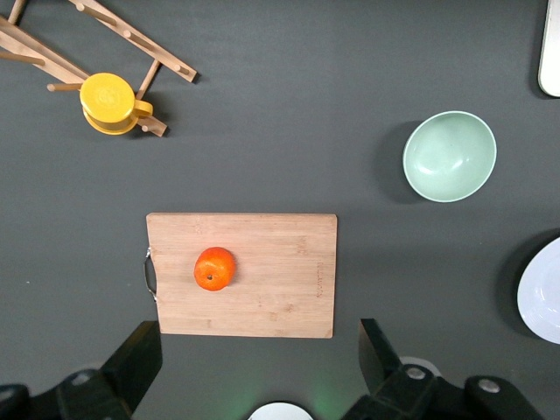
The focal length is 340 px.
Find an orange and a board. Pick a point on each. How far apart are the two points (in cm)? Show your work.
Orange: at (214, 268), depth ≈ 55.1 cm
Board: at (262, 289), depth ≈ 61.8 cm
Gap in the image plane ≈ 8.9 cm
Depth gap = 61.8 - 55.1 = 6.7 cm
Total distance = √(gap in the image plane² + depth gap²) = √(8.9² + 6.7²) = 11.1 cm
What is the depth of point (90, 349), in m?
0.69
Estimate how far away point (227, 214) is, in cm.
58.5
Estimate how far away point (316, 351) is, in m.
0.66
